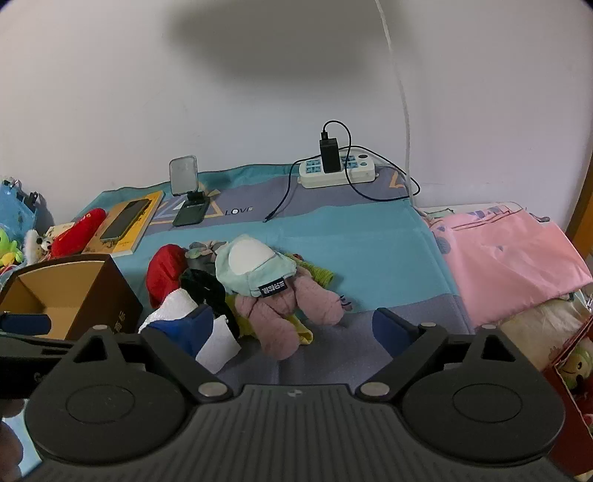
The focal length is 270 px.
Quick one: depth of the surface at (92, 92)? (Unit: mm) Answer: 501 mm from the camera.
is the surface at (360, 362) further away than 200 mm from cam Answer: Yes
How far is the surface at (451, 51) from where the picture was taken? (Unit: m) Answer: About 0.471 m from the camera.
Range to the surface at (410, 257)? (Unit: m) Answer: The depth is 0.408 m.
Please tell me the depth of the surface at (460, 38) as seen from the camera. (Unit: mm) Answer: It's roughly 443 mm from the lens.
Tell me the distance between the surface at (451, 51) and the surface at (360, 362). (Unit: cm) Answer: roughly 69.4 cm
